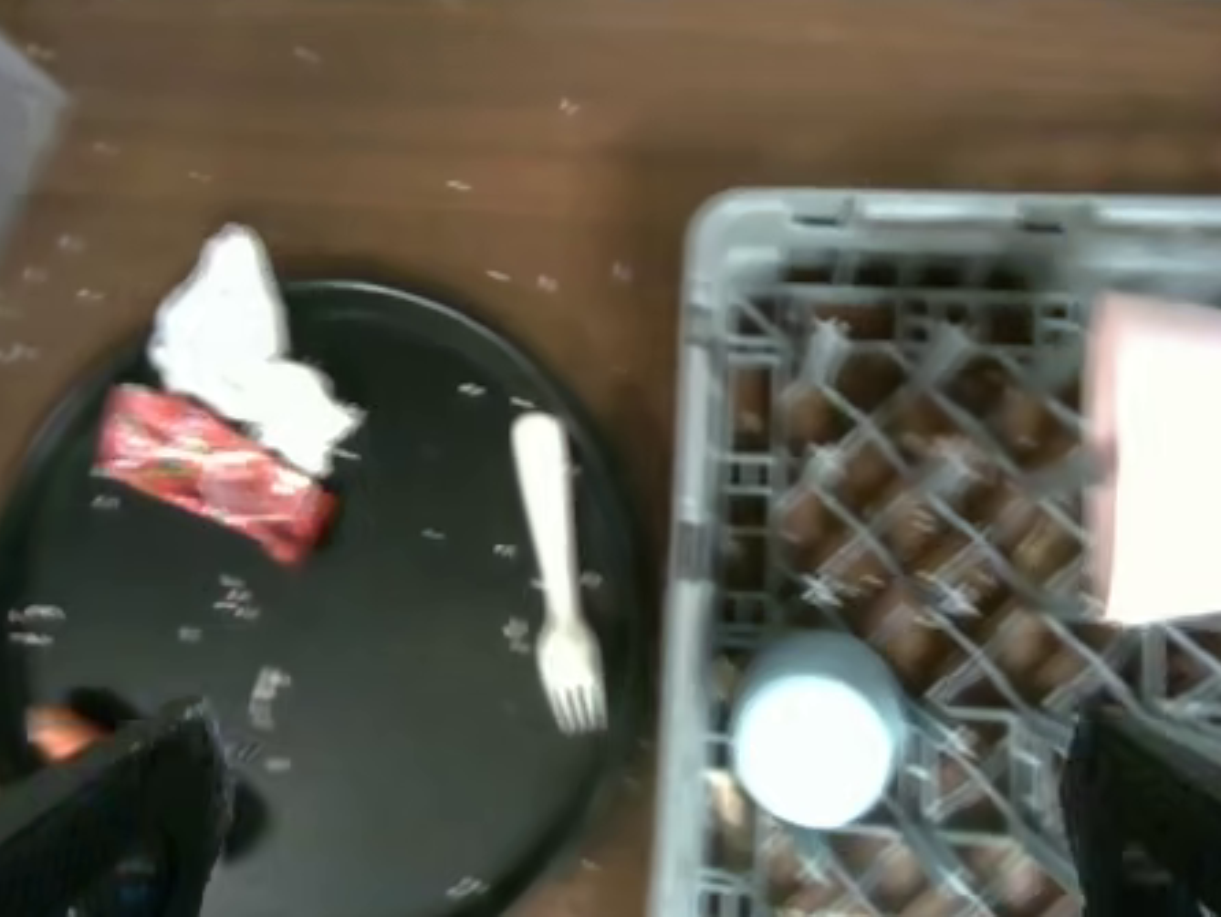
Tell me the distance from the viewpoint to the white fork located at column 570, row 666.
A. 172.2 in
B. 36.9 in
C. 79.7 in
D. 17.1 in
D. 17.1 in
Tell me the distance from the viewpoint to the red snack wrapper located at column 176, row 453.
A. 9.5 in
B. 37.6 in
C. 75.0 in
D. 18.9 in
D. 18.9 in
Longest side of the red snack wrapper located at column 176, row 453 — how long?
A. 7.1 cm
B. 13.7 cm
B. 13.7 cm
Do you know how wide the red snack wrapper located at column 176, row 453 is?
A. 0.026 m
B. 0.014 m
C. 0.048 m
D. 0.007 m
C. 0.048 m
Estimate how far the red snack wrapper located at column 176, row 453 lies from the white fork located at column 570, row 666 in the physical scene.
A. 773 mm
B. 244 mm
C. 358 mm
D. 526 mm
B. 244 mm
